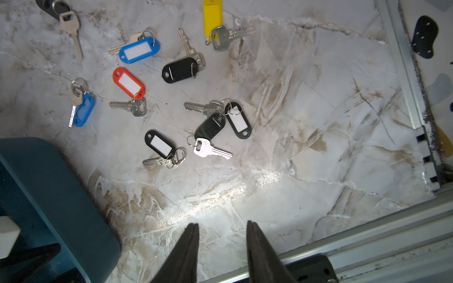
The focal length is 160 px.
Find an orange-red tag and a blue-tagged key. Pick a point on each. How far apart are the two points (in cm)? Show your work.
Orange-red tag: at (125, 80), depth ≈ 20.8 cm
Blue-tagged key: at (139, 50), depth ≈ 19.4 cm
Gap in the image plane ≈ 3.9 cm
Depth gap = 20.8 − 19.4 = 1.4 cm
Straight-line distance = √(gap in the image plane² + depth gap²) = √(3.9² + 1.4²) = 4.1 cm
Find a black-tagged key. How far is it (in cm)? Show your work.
Location: (156, 142)
Edge pixels: (146, 133), (174, 155)
Apparent size = √((174 − 146)² + (155 − 133)²) = 36 px
True size ≈ 4.9 cm
Depth = focal length × true size ÷ apparent size = 160 × 4.9 ÷ 36 = 21.8 cm
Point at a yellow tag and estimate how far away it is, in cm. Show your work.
Location: (208, 10)
Edge pixels: (204, 20), (222, 19)
Apparent size = √((222 − 204)² + (20 − 19)²) = 18 px
True size ≈ 2.1 cm
Depth = focal length × true size ÷ apparent size = 160 × 2.1 ÷ 18 = 18.7 cm
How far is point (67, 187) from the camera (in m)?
0.218
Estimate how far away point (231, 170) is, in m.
0.220
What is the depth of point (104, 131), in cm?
22.6
